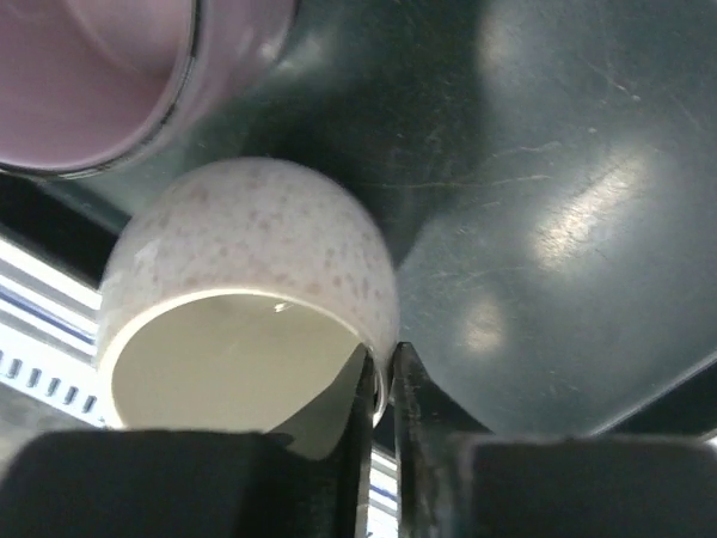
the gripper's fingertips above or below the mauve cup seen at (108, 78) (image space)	below
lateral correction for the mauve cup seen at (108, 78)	left
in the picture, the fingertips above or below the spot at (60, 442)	above
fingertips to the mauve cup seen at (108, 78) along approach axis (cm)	5.8
